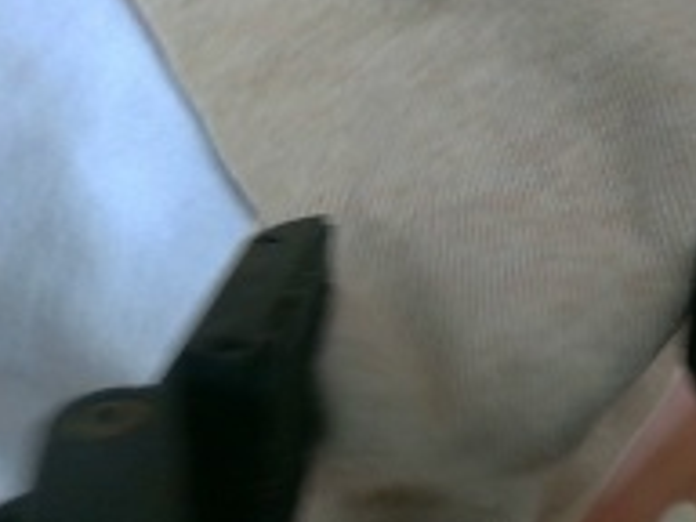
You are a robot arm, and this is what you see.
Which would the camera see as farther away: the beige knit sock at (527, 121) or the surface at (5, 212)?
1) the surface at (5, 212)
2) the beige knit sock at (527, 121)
1

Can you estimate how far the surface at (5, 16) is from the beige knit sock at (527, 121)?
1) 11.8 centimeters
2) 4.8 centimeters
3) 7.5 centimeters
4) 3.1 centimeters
3

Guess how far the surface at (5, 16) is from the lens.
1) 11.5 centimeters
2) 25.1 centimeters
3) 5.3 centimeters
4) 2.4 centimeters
1

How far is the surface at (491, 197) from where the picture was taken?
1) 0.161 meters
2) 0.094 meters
2

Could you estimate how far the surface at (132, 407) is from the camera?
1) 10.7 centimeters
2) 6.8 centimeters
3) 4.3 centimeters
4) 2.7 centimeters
2

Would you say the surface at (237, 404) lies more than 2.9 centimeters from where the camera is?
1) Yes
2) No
1

